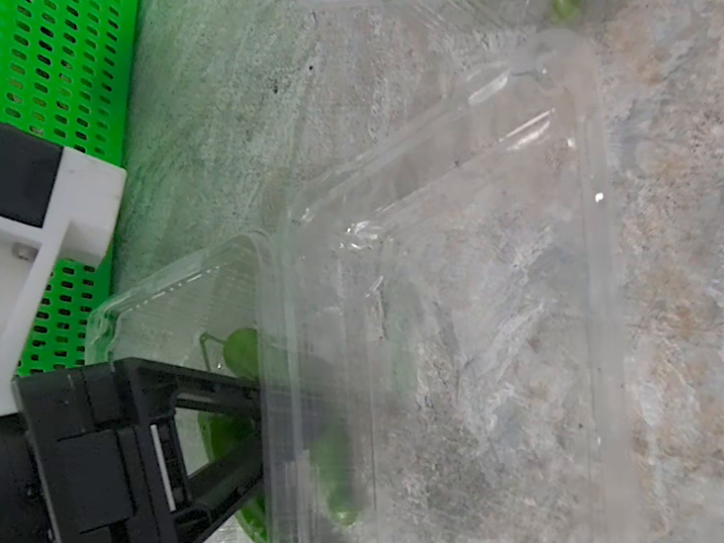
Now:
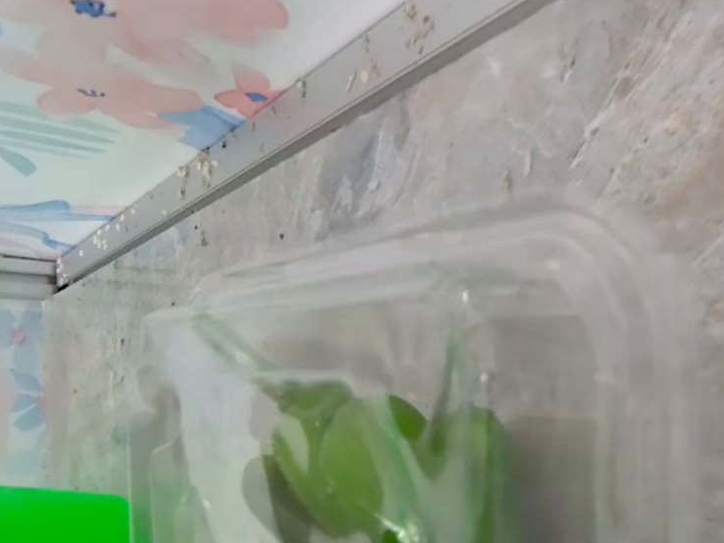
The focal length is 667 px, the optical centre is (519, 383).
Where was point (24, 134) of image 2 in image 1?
out of view
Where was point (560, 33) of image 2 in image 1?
out of view
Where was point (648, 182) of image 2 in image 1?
out of view
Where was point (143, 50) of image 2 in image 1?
out of view
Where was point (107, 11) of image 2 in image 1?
out of view
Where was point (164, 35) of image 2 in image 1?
out of view
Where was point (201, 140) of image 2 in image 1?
out of view
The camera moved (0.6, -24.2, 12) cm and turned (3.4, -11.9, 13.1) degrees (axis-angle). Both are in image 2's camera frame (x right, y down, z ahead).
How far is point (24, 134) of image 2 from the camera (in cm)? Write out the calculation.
Same point in image 1: out of view, so can't triangulate
Depth by eye ≈ 31.7 cm
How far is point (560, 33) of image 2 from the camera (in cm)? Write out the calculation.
Same point in image 1: out of view, so can't triangulate
Depth by eye ≈ 15.9 cm
